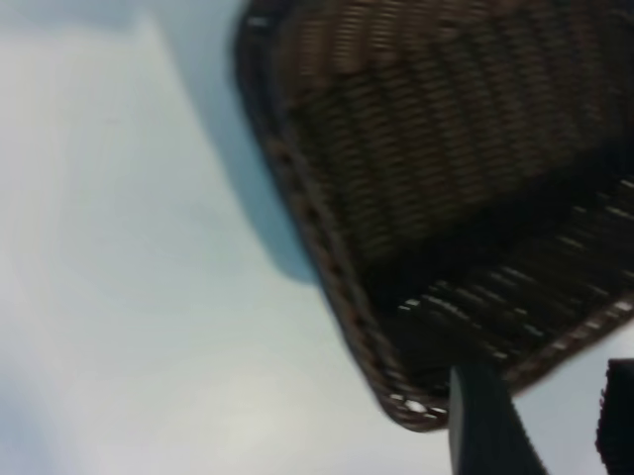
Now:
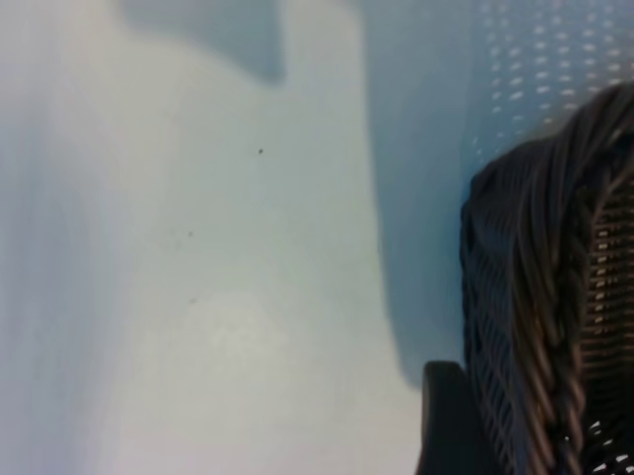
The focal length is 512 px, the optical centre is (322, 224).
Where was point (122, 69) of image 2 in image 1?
out of view
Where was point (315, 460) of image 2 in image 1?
[213, 311]
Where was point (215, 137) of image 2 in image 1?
[56, 74]
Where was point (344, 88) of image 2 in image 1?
[135, 22]
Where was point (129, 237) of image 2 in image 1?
[15, 159]
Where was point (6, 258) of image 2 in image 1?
out of view
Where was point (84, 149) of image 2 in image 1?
out of view
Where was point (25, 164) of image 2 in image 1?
out of view
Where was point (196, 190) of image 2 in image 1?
[54, 115]
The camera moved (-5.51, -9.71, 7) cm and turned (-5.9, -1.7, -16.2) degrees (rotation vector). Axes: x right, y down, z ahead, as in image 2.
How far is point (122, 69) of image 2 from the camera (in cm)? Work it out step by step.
In image 1: out of view, so can't triangulate
Depth by eye ≈ 15.4 cm
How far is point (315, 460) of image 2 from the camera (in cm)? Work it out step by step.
In image 1: (213, 311)
Lens distortion: small
With the camera's turn undone = (213, 311) rotated by (5.9, 1.7, 16.2) degrees = (217, 227)
Parallax in y = 227 − 460 = -233 px
Pixels from centre = 227 − 224 = 3 px
Depth = (focal length × move down − pixels from centre × move ahead) ÷ parallax = (512 × (-9.71) − 3 × 7) ÷ (-233) = (-4971.52 − 21) ÷ (-233) = -4992.52 ÷ (-233) = 21.4 cm
